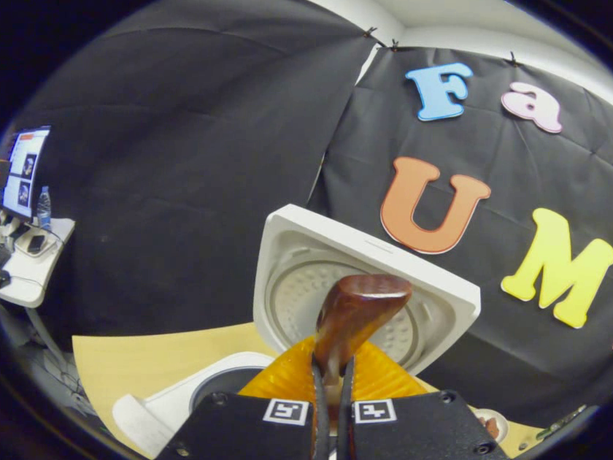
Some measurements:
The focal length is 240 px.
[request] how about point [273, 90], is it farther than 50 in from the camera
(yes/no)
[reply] No.
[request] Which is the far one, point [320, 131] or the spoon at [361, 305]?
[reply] The farther one is point [320, 131].
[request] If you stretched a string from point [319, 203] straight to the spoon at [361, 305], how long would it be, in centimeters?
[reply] Best guess: 75.3 cm.
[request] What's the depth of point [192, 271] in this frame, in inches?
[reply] The camera is 37.6 in from point [192, 271].
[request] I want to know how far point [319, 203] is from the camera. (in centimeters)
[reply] 81.9 cm or so.
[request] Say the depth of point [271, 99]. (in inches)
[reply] Roughly 31.4 in.
